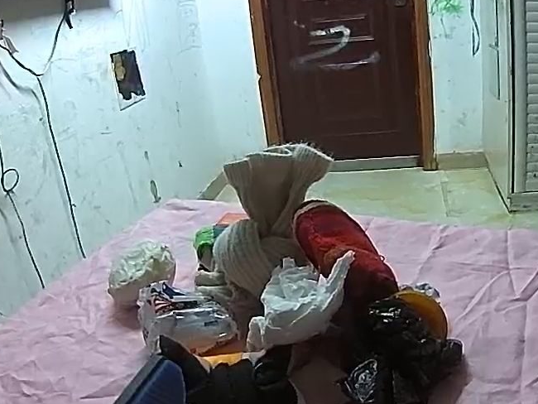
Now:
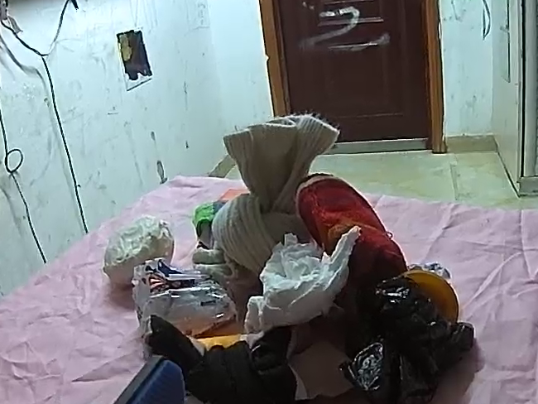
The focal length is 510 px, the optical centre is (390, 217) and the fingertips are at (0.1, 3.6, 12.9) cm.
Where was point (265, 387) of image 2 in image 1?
[265, 400]
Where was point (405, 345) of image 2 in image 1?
[398, 360]
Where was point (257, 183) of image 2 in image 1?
[256, 209]
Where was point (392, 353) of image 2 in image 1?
[386, 369]
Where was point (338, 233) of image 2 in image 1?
[334, 257]
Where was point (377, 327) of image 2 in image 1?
[371, 344]
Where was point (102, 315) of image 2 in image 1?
[107, 335]
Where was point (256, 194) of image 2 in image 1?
[255, 219]
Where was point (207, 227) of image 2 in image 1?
[208, 250]
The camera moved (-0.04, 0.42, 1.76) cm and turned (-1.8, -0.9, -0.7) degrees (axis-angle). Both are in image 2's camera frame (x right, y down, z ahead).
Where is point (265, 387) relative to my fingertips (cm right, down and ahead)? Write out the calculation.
Match in image 1: (265, 400)
Lens distortion: too large to triangulate
Depth by eye: about 20.6 cm
Right of the camera: about -5.4 cm
Down from the camera: about 7.3 cm
From the fingertips = (right, down, depth) - fingertips = (-5.4, 7.3, 20.6) - (0.1, 3.6, 12.9) = (-5.5, 3.7, 7.7) cm
Between the fingers? no
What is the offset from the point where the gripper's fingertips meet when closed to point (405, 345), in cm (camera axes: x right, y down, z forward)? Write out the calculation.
Match in image 1: (398, 360)
Lens distortion: small
With the camera's turn undone = (398, 360) rotated by (1.8, 0.9, 0.7) degrees = (404, 343)
Disparity in y = 343 - 345 = -2 px, too small to triangulate
Depth by eye: about 22.9 cm
Right of the camera = (x - centre x) * depth / focal length = (405 - 390) * 22.9 / 510 = 0.7 cm
Down from the camera = (y - centre y) * depth / focal length = (345 - 217) * 22.9 / 510 = 5.7 cm
From the fingertips = (right, down, depth) - fingertips = (0.7, 5.7, 22.9) - (0.1, 3.6, 12.9) = (0.6, 2.1, 10.0) cm
Between the fingers? no
